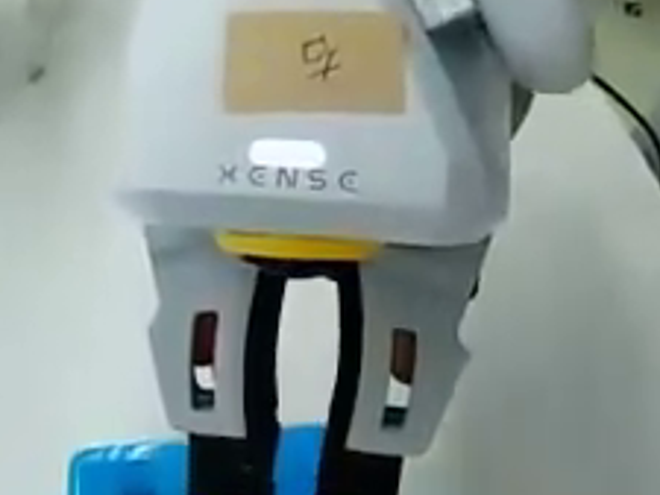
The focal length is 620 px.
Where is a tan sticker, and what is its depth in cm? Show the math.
Pixel: (297, 60)
Opposite edges: (227, 62), (403, 62)
Span in the image = 403 - 227 = 176 px
Physical span: about 2.4 cm
Depth = focal length * physical span / span in the image = 620 * 2.4 / 176 = 8.5 cm
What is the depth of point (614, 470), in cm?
26.8
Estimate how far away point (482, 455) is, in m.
0.286
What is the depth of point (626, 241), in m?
0.353
